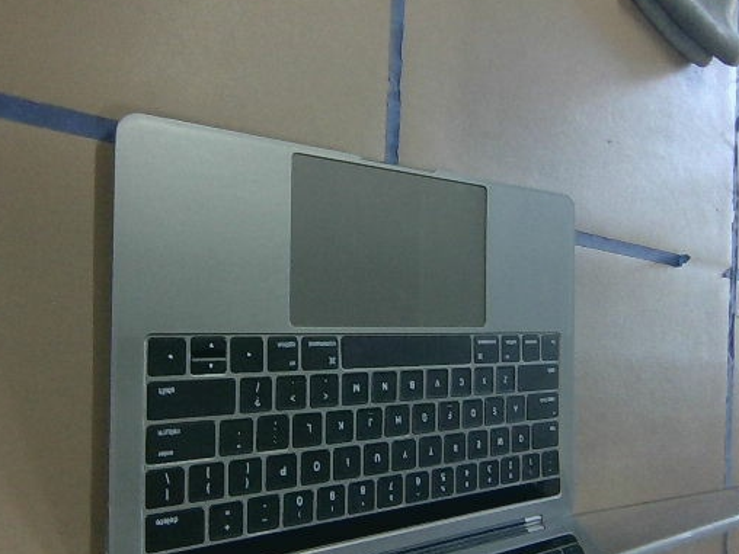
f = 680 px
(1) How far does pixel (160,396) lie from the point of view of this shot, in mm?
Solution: Estimated at 285 millimeters.
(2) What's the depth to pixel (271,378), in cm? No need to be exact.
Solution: It's roughly 32 centimeters from the lens.
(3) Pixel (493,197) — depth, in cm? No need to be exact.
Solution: About 42 centimeters.
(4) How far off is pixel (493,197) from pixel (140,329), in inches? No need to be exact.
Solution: About 9 inches, straight-line.
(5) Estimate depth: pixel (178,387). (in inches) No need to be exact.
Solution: Close to 11 inches.
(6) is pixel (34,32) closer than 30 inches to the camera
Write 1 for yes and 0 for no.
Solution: 1
